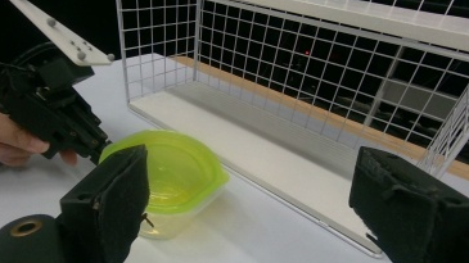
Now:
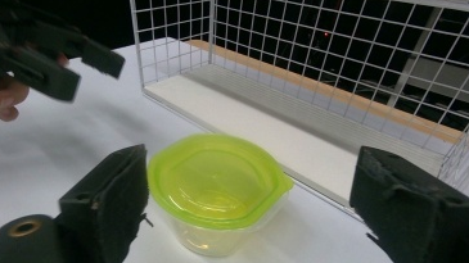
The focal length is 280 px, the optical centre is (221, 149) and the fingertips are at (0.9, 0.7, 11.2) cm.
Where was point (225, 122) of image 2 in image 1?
[207, 138]
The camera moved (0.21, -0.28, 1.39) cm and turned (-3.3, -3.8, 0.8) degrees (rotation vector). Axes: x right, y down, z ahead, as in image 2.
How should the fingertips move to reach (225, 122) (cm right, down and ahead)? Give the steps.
In image 1: (207, 138)
Lens distortion: small
Without the rotation = (207, 138) rotated by (3.3, 3.8, -0.8) degrees = (225, 122)
Shift in x = 225 - 225 = 0 px, too small to triangulate
Estimated depth ≈ 37.0 cm
Right of the camera = (x - centre x) × depth / focal length = (225 - 221) × 37.0 / 280 = 0.5 cm
Down from the camera = (y - centre y) × depth / focal length = (122 - 149) × 37.0 / 280 = -3.6 cm
From the fingertips = (right, down, depth) - fingertips = (0.5, -3.6, 37.0) - (0.9, 0.7, 11.2) = (-0.4, -4.3, 25.8) cm
Would closing now pinch that exact spot? no
